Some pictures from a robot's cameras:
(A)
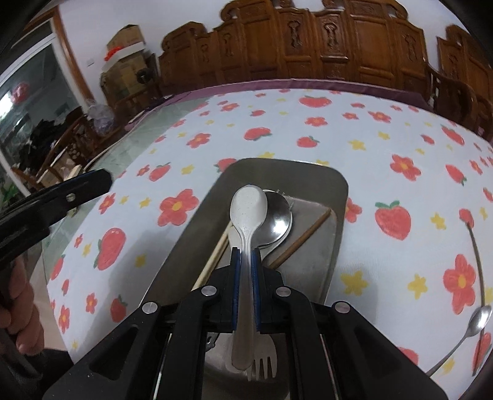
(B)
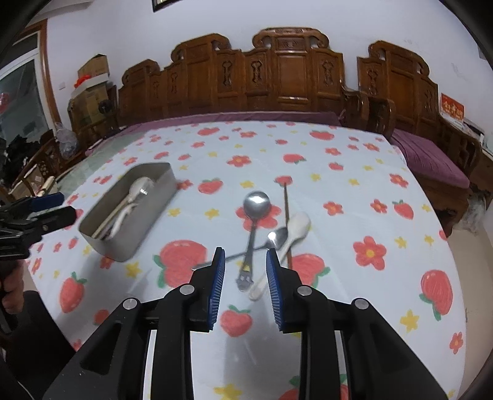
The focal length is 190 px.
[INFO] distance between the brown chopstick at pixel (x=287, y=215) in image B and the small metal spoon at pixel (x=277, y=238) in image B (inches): 2.3
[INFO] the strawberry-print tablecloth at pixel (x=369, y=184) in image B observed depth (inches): 12.8
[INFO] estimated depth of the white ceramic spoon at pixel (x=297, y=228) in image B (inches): 9.9
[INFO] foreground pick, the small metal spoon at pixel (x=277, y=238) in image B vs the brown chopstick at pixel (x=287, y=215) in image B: small metal spoon
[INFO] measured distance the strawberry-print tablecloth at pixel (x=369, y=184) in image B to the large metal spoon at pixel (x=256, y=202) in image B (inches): 9.6
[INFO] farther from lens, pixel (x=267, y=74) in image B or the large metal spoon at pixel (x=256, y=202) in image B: pixel (x=267, y=74) in image B
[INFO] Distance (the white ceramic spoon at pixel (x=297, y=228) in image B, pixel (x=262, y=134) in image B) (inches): 15.5
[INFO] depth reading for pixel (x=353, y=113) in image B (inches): 27.5
